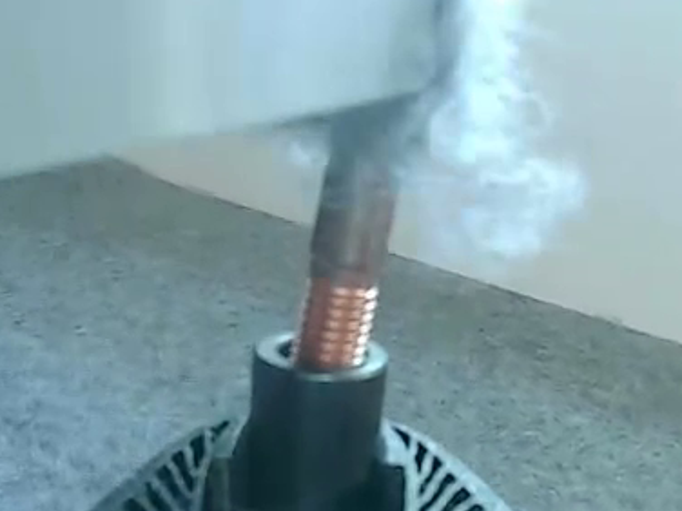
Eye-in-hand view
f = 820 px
Could you tell me how far apart the point at (57, 243) and the point at (173, 176) really are? Answer: 162 mm
Work out how far the point at (173, 176) is from the camera's viewpoint. Answer: 726 mm
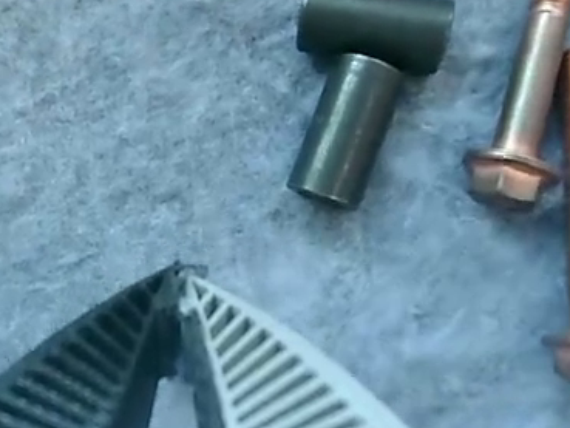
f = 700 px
Could you tell me how far apart the point at (314, 300) and the point at (444, 0) really are? Answer: 77 mm
Work out how far the point at (139, 240) is from the camera's viewpoint. Answer: 179 mm
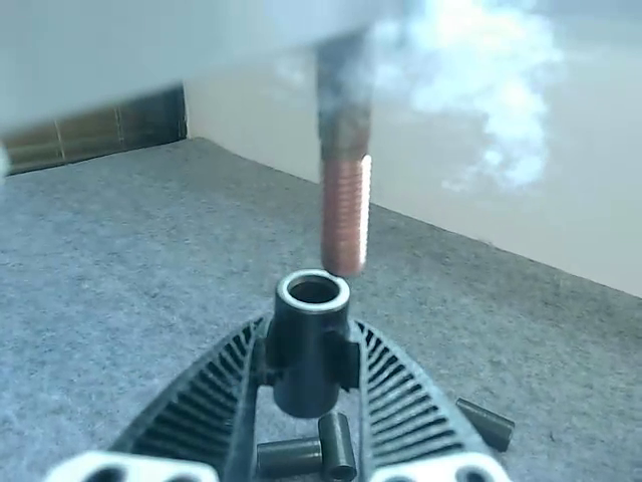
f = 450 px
Could you tell me how far apart the point at (580, 278) and the point at (448, 433) really are? Answer: 419 mm
Work out how far the point at (448, 433) is from the camera's viewpoint. Answer: 84 mm
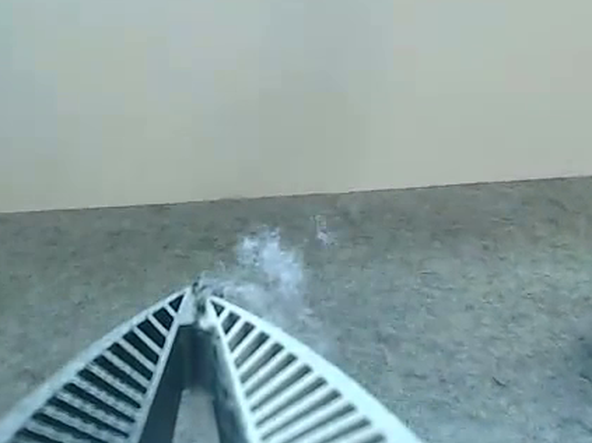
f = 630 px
Could you tell me how far apart the point at (332, 2) and the point at (77, 90) really are? Answer: 194 mm
Work out how far the point at (332, 2) is from the camera's viewpoint. Answer: 443 mm
